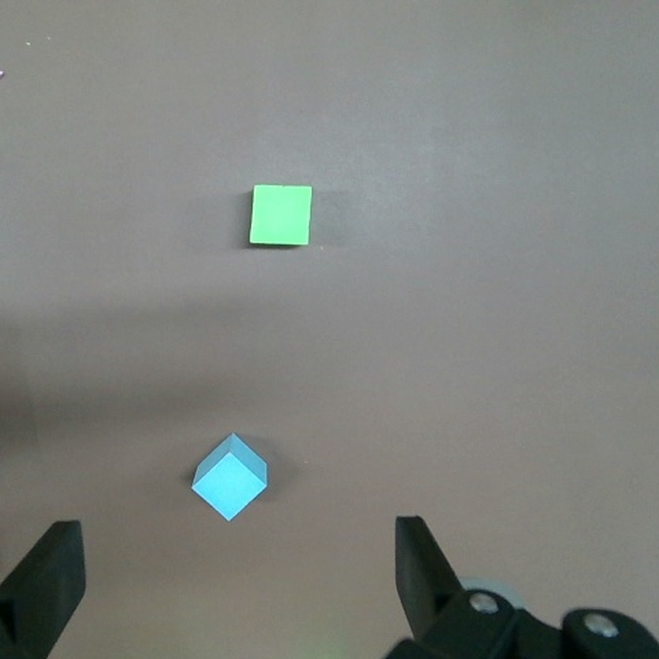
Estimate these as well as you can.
sideways offset of the light blue block at <231, 478> from fingertips (centimeters) ... 4 left
the light blue block at <231, 478> camera range (centimeters) ... 59
